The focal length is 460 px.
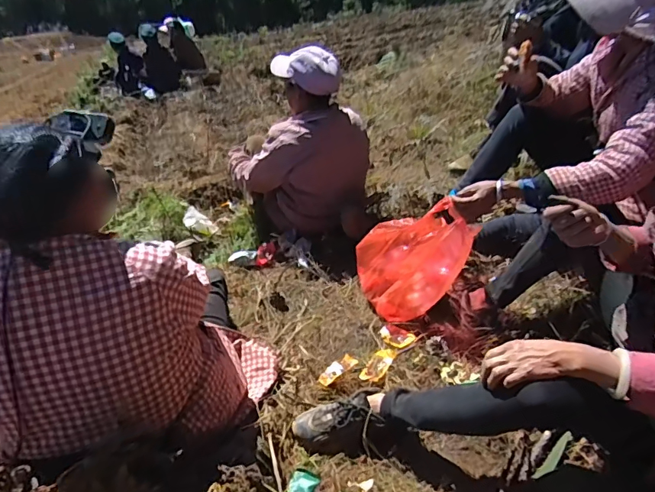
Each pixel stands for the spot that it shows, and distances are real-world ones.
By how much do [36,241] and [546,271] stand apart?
1188 mm

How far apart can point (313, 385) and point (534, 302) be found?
66.0cm

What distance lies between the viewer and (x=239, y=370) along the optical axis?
1.137 metres

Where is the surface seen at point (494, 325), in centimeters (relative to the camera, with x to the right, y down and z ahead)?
(45.9, 21.9, 125.4)

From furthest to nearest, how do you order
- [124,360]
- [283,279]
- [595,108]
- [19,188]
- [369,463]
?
[283,279] > [595,108] > [369,463] > [124,360] > [19,188]

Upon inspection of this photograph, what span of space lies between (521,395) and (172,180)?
2.207 m

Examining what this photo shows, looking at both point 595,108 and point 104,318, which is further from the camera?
point 595,108

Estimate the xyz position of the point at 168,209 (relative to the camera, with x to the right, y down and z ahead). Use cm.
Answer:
(-68.7, -15.7, 196.7)

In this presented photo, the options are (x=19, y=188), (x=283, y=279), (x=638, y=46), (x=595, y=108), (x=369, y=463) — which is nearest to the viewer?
(x=19, y=188)

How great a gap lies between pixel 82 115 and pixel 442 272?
39.26 inches

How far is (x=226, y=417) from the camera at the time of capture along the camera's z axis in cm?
97.5

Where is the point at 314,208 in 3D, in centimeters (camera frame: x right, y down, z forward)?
(-4.8, -13.2, 162.7)

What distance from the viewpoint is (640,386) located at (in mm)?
667

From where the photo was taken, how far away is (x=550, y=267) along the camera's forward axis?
1.261 metres

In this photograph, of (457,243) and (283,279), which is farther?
(283,279)

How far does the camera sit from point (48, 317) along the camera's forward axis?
0.685 metres

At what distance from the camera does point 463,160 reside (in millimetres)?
2163

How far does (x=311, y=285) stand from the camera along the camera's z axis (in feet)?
5.089

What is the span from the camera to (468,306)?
1.259 metres

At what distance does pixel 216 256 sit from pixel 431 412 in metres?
1.189

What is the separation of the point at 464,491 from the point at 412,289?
0.576 meters

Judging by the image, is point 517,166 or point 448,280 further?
point 517,166

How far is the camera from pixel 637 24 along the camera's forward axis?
1047mm
